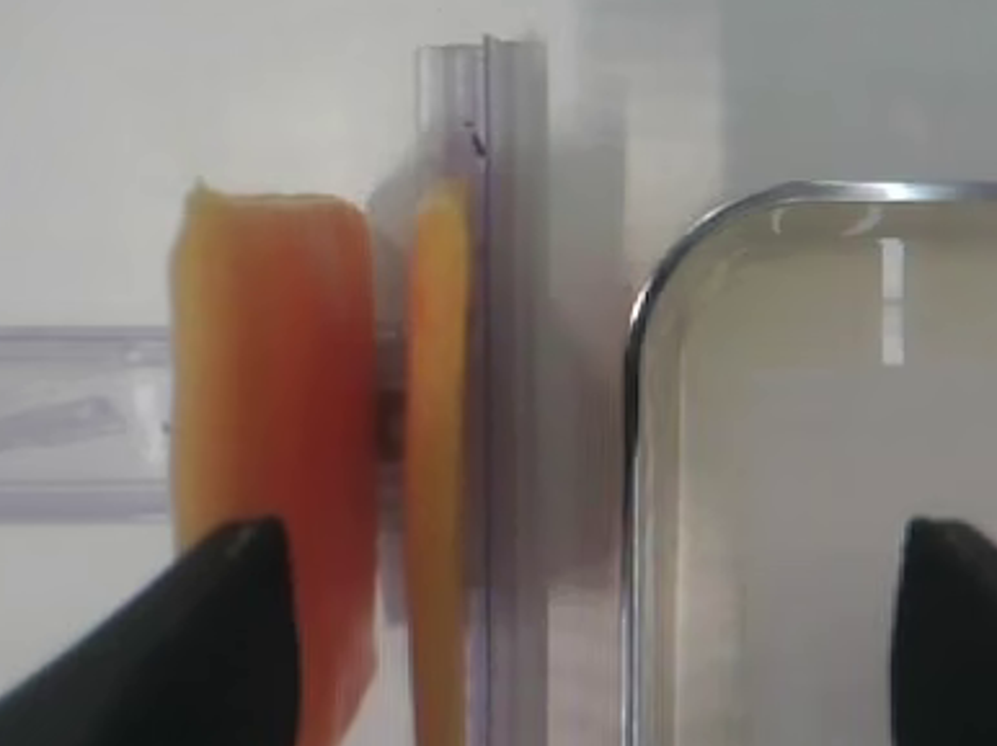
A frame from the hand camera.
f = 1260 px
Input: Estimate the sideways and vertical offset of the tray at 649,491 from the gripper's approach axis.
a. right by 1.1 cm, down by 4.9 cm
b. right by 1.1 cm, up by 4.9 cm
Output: a.
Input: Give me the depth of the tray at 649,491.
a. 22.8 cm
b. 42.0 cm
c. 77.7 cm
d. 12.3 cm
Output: a.
